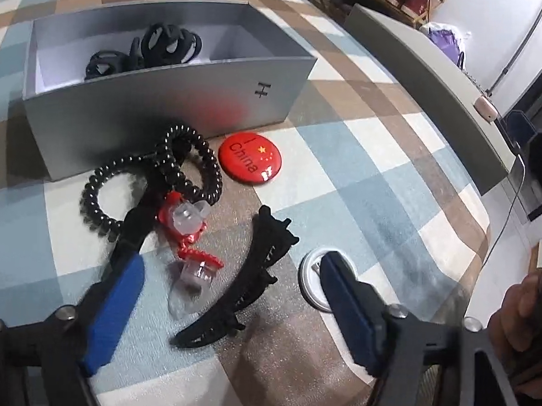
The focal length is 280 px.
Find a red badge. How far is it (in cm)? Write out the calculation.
Pixel: (252, 158)
Endpoints: (221, 144), (278, 172)
Size in pixels = √((278 − 221)² + (172 − 144)²) = 64 px
Real size ≈ 4.3 cm
Depth = focal length × real size ÷ size in pixels = 280 × 4.3 ÷ 64 = 18.8 cm
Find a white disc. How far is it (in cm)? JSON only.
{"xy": [311, 281], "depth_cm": 15.2}
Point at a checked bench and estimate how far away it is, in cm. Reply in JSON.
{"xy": [2, 238], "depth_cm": 11.6}
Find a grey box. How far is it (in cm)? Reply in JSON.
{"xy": [162, 91], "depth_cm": 13.7}
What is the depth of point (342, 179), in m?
0.209
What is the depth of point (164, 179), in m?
0.148
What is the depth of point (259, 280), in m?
0.138
